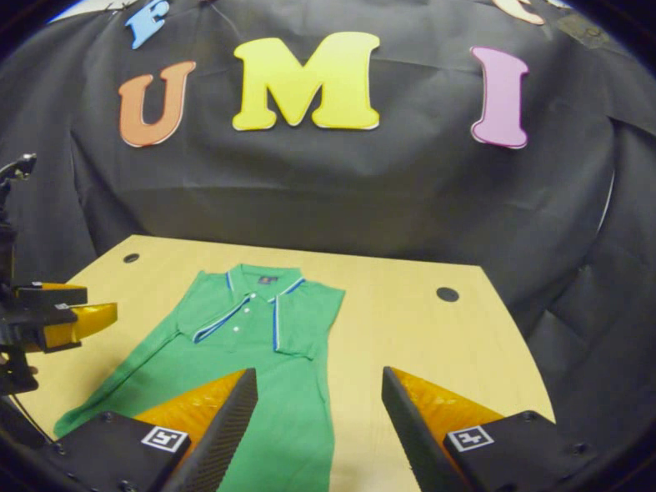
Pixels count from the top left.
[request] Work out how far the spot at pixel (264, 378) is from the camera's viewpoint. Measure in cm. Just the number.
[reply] 34.5
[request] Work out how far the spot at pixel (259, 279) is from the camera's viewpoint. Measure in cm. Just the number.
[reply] 58.1
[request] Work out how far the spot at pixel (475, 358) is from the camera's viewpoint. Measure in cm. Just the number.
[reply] 37.5
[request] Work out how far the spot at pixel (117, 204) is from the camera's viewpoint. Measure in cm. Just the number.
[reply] 70.8
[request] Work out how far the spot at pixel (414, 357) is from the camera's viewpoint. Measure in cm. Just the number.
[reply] 39.1
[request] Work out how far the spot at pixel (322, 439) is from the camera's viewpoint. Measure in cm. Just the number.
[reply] 25.3
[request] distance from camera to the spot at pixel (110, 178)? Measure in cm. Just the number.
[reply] 65.9
